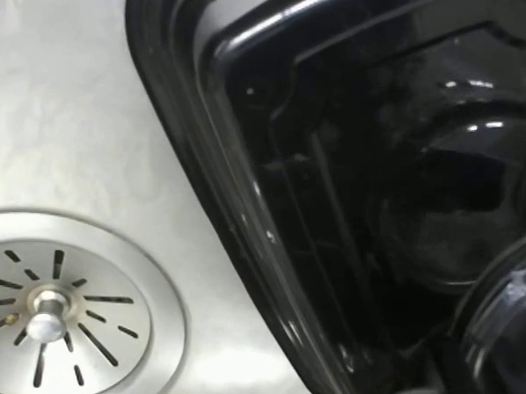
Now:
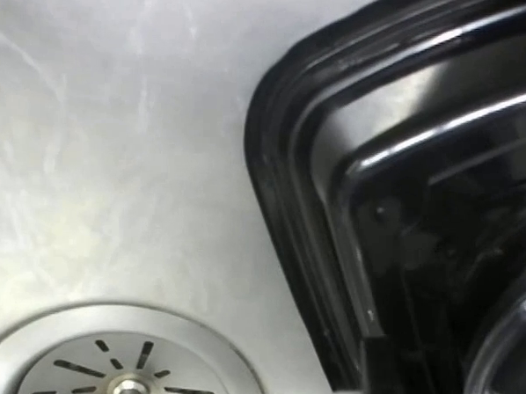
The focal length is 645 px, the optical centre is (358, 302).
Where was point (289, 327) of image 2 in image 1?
[195, 227]
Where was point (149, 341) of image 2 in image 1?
[59, 249]
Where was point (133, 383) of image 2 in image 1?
[52, 294]
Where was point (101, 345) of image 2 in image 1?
[11, 255]
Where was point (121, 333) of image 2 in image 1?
[29, 242]
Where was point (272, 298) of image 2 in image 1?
[174, 199]
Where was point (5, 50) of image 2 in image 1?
out of view
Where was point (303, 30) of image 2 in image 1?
out of view
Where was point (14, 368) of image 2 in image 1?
out of view
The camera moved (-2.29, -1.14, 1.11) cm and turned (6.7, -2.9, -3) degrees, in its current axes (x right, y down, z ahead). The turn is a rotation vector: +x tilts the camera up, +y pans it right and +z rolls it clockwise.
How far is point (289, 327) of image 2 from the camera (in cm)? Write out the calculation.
Match in image 1: (195, 227)
Lens distortion: small
With the camera's turn undone = (195, 227) rotated by (-6.7, 2.9, 3) degrees = (233, 296)
Parallax in x = 233 − 289 = -56 px
Pixels from centre = 233 − 358 = -125 px
Depth = (focal length × move right − pixels from centre × move ahead) ÷ parallax = (645 × (-2.29) − (-125) × 1.11) ÷ (-56) = (-1477.05 − (-138.75)) ÷ (-56) = -1338.3 ÷ (-56) = 23.9 cm
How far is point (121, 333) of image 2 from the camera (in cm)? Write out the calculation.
Match in image 1: (29, 242)
Lens distortion: small
With the camera's turn undone = (29, 242) rotated by (-6.7, 2.9, 3) degrees = (72, 302)
Parallax in x = 72 − 121 = -49 px
Pixels from centre = 72 − 358 = -286 px
Depth = (focal length × move right − pixels from centre × move ahead) ÷ parallax = (645 × (-2.29) − (-286) × 1.11) ÷ (-49) = (-1477.05 − (-317.46)) ÷ (-49) = -1159.59 ÷ (-49) = 23.7 cm
